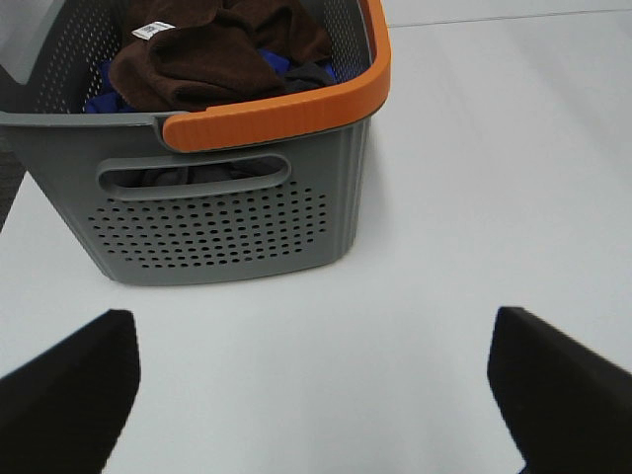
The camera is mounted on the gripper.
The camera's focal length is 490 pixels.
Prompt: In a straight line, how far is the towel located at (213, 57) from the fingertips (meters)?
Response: Around 0.356 m, I'd say.

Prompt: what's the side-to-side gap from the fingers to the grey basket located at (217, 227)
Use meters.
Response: Looks like 0.068 m to the left.

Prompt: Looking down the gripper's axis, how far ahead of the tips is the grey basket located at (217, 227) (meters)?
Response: Roughly 0.231 m.

